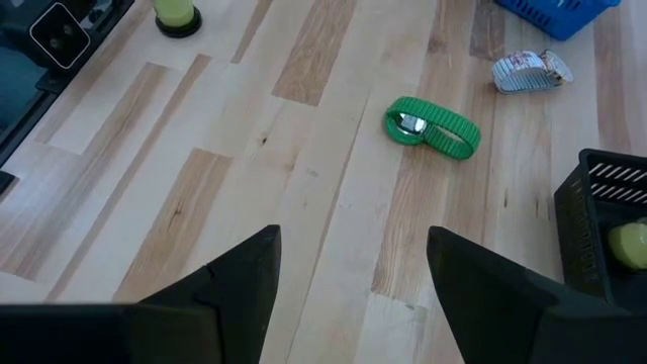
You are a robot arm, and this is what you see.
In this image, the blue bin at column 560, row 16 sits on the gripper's right.
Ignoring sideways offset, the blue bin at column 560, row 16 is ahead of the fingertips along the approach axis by 11.1 in.
